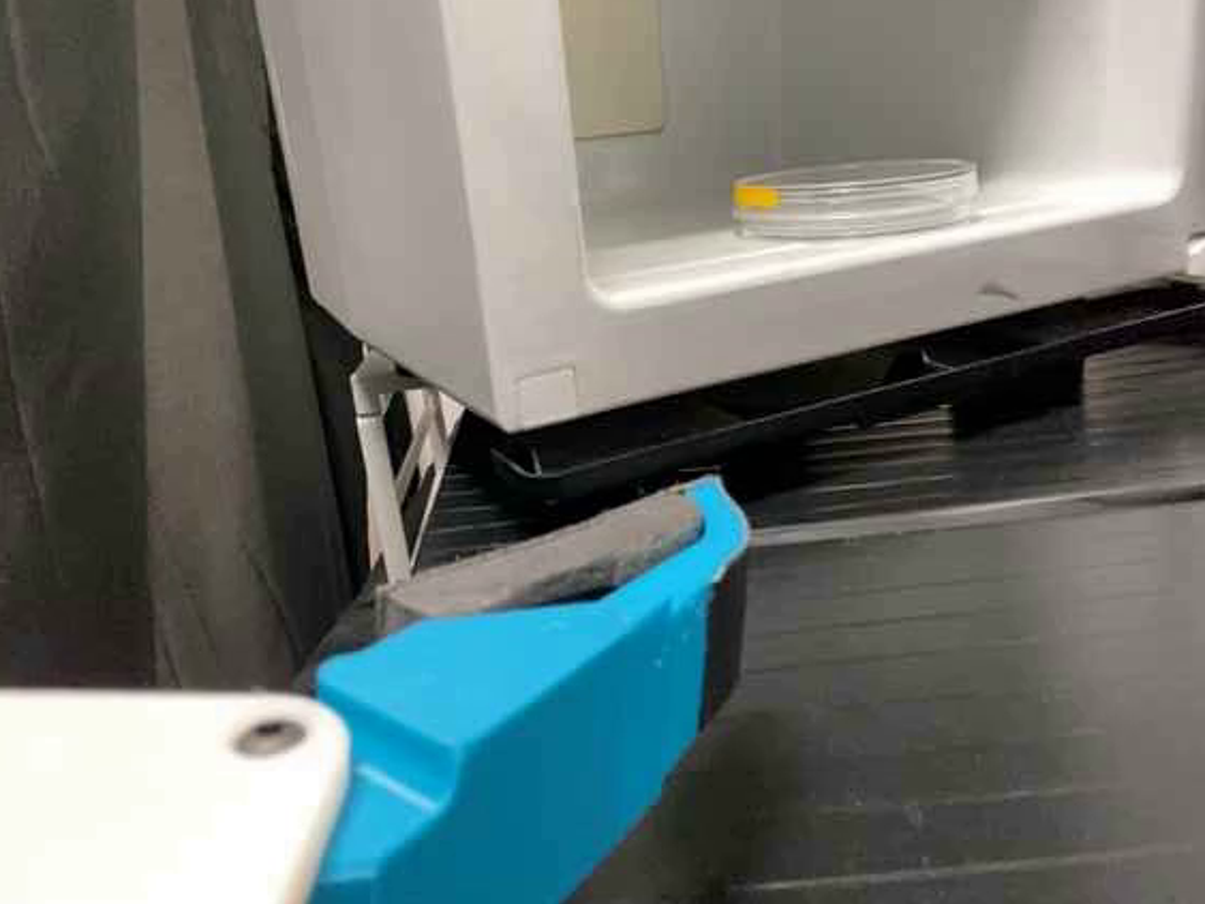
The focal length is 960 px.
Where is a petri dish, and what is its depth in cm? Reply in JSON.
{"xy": [895, 196], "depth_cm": 35.6}
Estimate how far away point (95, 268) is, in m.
0.695
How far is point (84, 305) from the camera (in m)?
0.698
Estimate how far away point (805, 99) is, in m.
0.601
